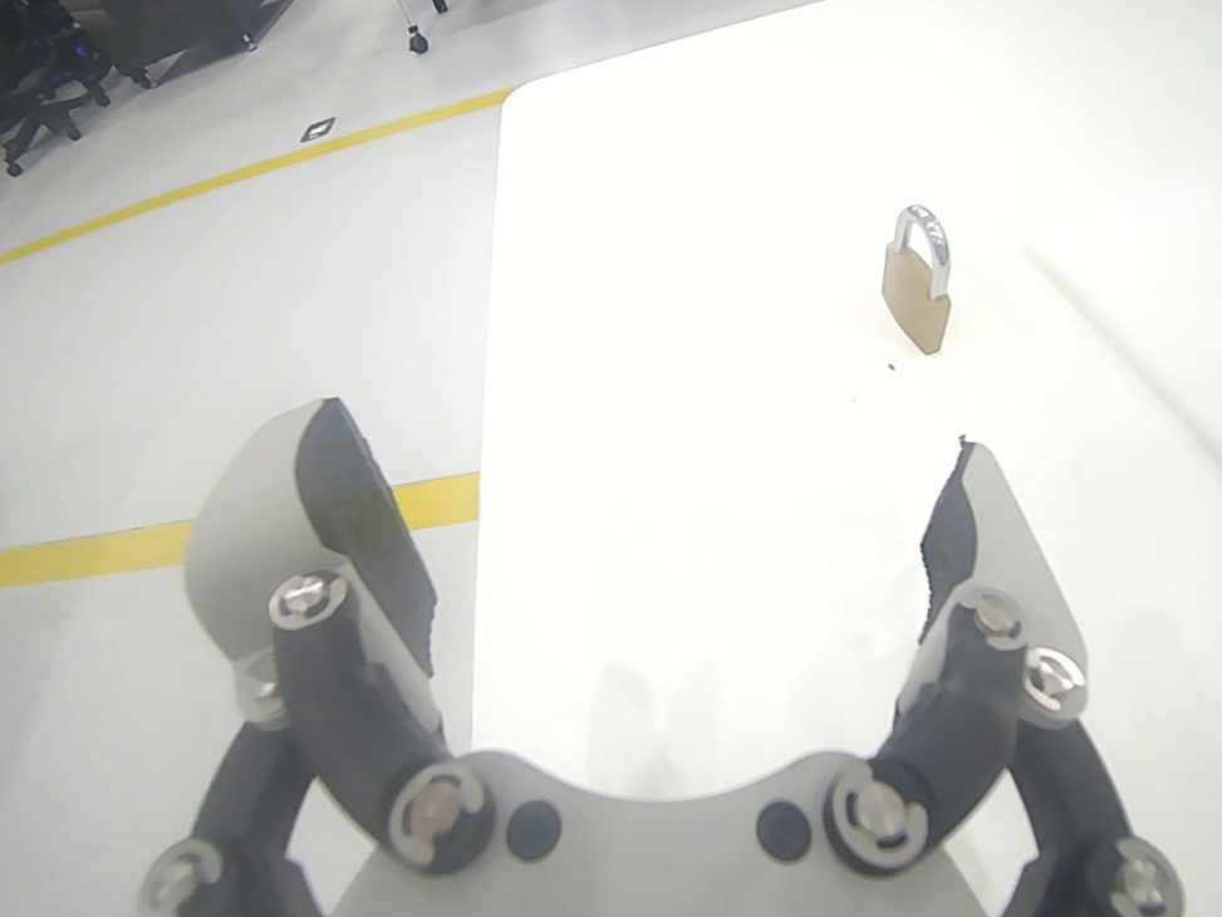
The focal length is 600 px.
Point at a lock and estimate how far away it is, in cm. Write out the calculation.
Location: (921, 282)
Edges: (913, 205), (917, 347)
Apparent size = √((917 - 913)² + (347 - 205)²) = 142 px
Actual size ≈ 6.4 cm
Distance from the camera = focal length · actual size / apparent size = 600 · 6.4 / 142 = 27.0 cm
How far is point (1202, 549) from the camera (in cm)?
21.0
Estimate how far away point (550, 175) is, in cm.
41.7
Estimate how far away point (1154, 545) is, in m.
0.214
